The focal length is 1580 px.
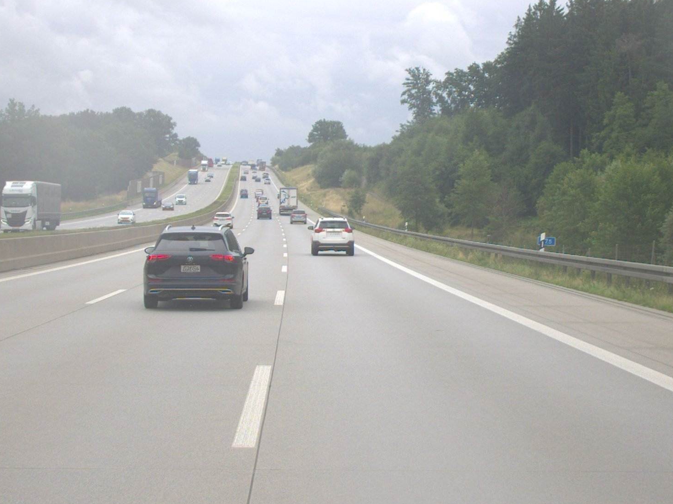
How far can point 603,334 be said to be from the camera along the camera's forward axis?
21862 mm

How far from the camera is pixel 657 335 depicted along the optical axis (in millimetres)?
21881

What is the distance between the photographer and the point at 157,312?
84.5ft

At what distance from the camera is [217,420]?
1209cm

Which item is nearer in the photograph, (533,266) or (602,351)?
(602,351)

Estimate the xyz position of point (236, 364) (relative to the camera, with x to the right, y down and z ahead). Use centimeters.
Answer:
(-107, 119, 1673)

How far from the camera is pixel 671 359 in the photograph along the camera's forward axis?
59.7 feet

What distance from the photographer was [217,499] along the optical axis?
28.4 feet

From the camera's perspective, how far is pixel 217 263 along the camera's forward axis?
24.7 m

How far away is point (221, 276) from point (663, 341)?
7.28 meters

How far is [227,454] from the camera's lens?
10404 mm

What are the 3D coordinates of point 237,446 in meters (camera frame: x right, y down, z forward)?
(-0.67, 1.33, 10.75)

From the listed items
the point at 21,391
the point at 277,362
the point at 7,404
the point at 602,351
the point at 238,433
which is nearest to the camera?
the point at 238,433

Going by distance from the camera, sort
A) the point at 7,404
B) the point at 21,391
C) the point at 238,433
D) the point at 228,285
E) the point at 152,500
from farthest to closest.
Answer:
the point at 228,285, the point at 21,391, the point at 7,404, the point at 238,433, the point at 152,500

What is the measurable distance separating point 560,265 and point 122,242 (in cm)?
3287

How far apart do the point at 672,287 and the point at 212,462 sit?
78.9 feet

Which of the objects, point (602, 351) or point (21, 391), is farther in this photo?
point (602, 351)

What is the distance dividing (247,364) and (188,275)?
26.3 feet

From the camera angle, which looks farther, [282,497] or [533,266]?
[533,266]

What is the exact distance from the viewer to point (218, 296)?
2477cm

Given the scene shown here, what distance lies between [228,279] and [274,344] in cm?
539

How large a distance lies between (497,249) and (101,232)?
60.4ft

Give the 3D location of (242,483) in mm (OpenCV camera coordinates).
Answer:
(-550, 1344, 9187)
